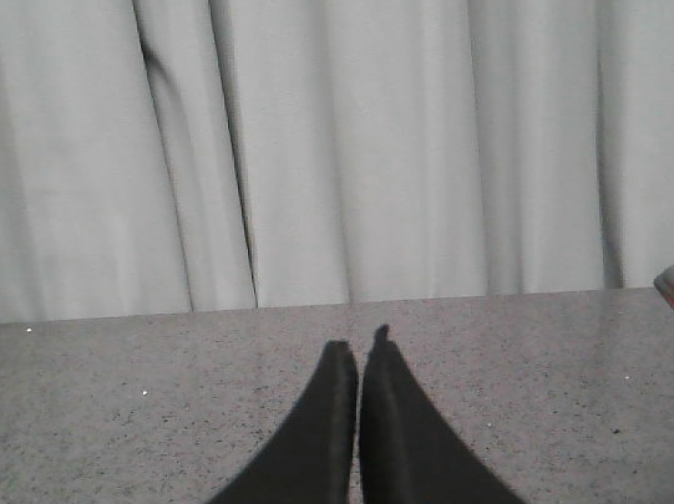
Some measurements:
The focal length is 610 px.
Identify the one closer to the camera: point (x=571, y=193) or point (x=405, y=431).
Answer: point (x=405, y=431)
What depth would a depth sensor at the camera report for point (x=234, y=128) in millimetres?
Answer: 651 millimeters
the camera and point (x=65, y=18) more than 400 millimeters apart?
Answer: yes
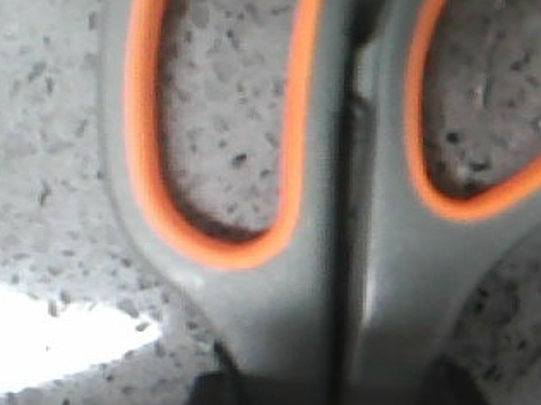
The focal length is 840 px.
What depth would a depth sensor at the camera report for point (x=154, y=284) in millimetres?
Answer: 126 millimeters
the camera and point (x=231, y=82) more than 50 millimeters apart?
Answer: yes
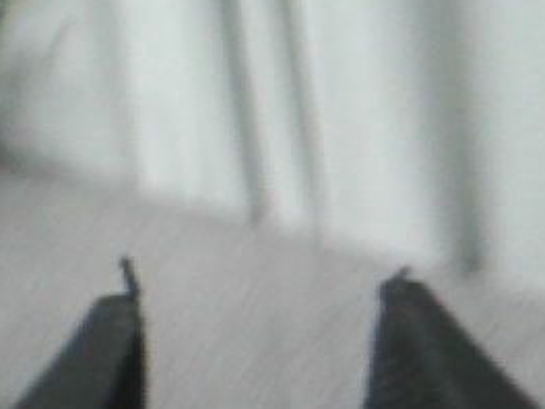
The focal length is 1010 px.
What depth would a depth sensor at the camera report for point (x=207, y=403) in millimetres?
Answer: 521 millimeters
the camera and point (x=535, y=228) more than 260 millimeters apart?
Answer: yes
